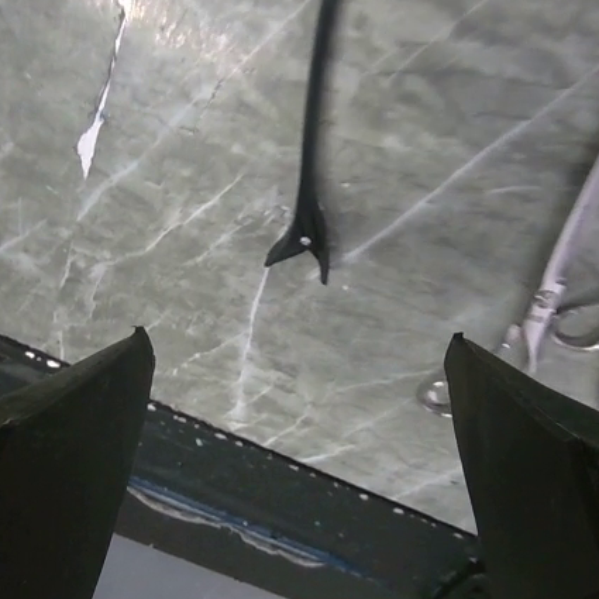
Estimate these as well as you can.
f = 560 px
1. If the image were mirrored left-to-right, which side would the black hair clip at x=315, y=113 be on relative to the scissors at x=557, y=269, right or left?
Right.
2. After a quarter turn counterclockwise, is the scissors at x=557, y=269 below or above the black hair clip at x=315, y=113?
Above.
